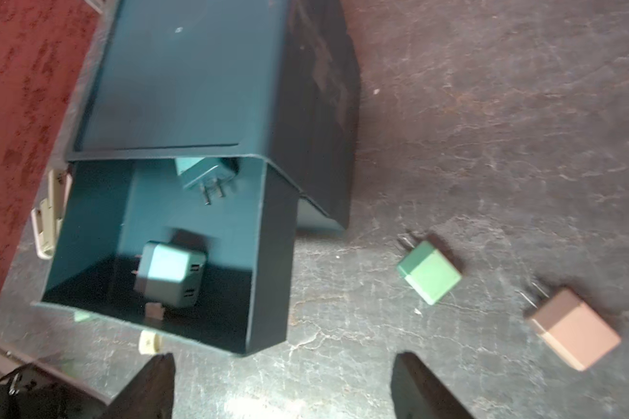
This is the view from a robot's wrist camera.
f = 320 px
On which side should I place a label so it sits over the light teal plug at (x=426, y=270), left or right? right
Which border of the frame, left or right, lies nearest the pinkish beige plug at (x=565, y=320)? right
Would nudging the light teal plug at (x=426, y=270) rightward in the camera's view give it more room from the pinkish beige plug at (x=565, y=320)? no
